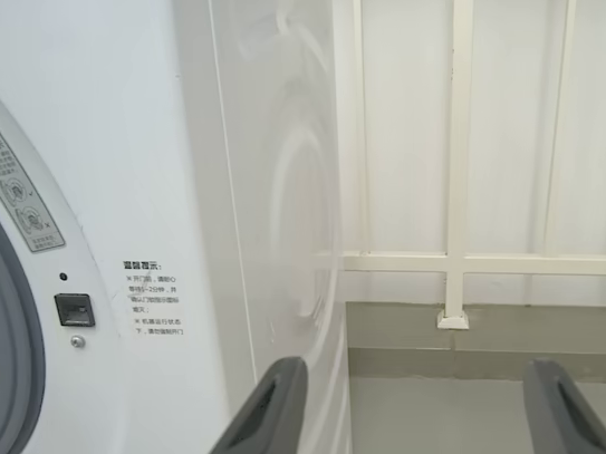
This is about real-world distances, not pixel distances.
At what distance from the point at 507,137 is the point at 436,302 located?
1.468ft

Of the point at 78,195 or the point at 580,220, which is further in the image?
the point at 580,220

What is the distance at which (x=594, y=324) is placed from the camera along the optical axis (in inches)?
48.94

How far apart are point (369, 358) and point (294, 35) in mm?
853

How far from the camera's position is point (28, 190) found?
1.218 feet

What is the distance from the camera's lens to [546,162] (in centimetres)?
126.7

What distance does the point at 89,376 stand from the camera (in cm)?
39.5

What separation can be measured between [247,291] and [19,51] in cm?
18.3

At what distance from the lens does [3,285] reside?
388 mm

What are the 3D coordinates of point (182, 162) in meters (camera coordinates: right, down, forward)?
(-0.065, -0.033, 0.326)

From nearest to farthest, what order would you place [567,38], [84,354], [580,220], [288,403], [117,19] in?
[288,403], [117,19], [84,354], [567,38], [580,220]

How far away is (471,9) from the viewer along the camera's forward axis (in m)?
1.111

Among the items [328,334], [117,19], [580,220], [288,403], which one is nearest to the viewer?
[288,403]

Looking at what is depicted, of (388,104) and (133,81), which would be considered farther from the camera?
(388,104)

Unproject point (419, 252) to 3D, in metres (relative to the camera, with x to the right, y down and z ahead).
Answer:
(0.285, 0.062, 1.358)

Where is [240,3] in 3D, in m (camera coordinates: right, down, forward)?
(-0.038, -0.139, 0.390)

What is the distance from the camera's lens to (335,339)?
73.3cm

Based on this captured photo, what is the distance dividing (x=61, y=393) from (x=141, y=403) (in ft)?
0.243

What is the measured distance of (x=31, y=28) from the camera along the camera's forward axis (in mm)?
328

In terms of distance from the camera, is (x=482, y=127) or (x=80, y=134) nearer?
(x=80, y=134)

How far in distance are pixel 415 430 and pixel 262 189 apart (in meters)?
0.741

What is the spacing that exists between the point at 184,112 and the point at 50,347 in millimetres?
195

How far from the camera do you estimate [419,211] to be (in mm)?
1345
